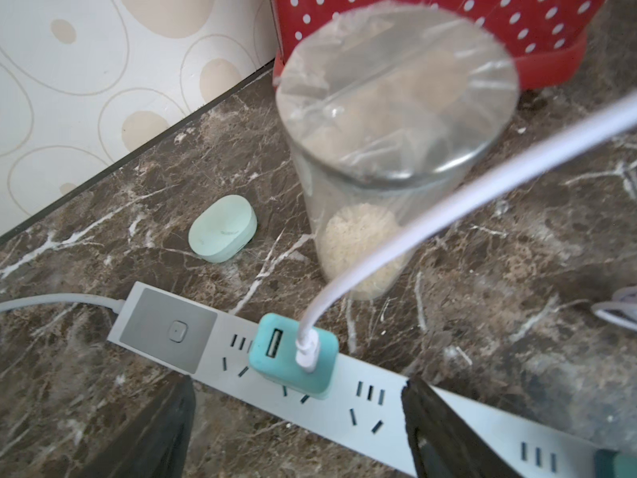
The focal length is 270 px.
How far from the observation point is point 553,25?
218 millimetres

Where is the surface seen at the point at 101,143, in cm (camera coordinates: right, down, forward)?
(-25.9, -10.6, 29.8)

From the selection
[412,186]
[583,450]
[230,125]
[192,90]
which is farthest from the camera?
[192,90]

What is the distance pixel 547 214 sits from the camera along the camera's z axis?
22.5 cm

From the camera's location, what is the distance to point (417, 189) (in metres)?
0.071

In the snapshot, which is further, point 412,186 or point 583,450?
point 583,450

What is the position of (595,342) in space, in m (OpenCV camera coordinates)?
(0.179, 0.063, 0.189)

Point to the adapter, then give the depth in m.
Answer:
(288, 355), 0.124 m

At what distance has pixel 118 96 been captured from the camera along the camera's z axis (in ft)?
0.929

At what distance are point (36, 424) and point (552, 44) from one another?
49.7cm

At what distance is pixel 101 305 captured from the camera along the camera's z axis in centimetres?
22.4

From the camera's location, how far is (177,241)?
9.56 inches

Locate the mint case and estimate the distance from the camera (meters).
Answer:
(223, 228), 0.214 meters

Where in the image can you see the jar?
(372, 166)

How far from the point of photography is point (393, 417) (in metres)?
0.154

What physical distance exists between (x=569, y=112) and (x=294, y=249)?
0.274 meters

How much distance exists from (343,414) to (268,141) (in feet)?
0.782

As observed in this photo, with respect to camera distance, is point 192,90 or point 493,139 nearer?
point 493,139

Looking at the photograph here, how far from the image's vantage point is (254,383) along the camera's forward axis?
0.539ft

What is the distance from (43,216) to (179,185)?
0.164m
